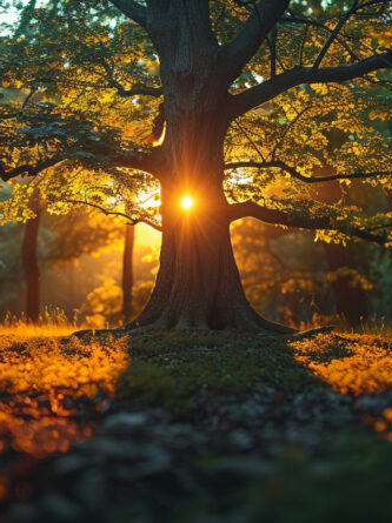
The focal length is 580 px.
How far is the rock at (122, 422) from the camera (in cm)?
344.5
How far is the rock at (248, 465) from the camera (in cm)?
252.5
